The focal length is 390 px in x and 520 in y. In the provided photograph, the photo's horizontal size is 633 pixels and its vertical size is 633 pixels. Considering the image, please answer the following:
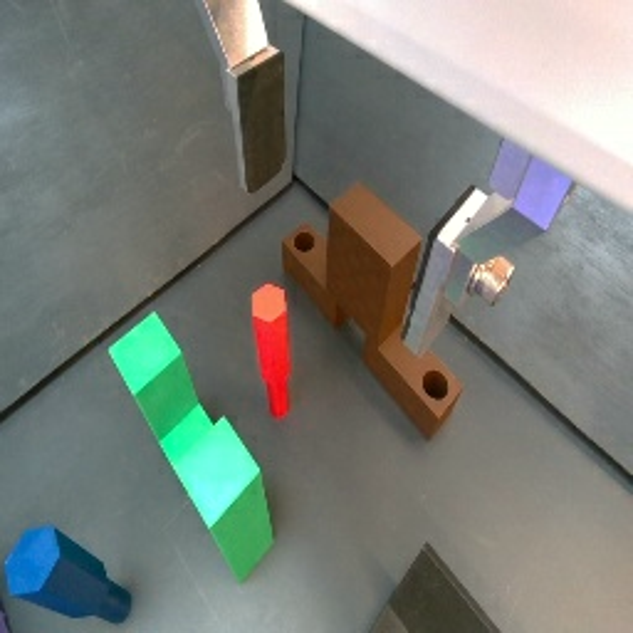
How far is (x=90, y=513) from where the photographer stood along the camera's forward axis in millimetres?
271

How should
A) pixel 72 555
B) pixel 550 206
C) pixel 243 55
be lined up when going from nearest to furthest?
pixel 550 206
pixel 243 55
pixel 72 555

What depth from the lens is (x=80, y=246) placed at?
0.322m

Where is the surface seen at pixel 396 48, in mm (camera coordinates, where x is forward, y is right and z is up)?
(74, 17, 39)

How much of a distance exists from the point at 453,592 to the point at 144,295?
0.299 metres

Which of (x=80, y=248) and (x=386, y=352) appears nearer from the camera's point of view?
(x=386, y=352)

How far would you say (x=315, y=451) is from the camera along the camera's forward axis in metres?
0.294

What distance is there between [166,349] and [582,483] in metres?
0.300

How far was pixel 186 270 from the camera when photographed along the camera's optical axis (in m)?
0.378

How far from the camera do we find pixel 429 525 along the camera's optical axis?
26.9 centimetres

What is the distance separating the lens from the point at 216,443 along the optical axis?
19.1 centimetres

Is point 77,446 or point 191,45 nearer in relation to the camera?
point 77,446

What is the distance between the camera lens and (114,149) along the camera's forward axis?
333mm

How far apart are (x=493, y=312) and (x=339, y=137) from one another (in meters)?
0.198

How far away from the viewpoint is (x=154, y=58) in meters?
0.348

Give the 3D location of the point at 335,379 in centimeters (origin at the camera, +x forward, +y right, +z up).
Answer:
(32.3, 2.2, -3.8)

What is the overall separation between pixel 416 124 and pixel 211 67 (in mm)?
202

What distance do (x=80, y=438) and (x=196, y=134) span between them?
227mm

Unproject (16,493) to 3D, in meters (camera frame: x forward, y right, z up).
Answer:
(0.277, -0.212, -0.094)

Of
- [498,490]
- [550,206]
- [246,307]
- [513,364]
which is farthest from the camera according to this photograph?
[246,307]

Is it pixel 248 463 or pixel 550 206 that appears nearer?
pixel 550 206

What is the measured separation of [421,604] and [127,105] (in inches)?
14.49

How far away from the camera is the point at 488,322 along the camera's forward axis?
33.0 cm
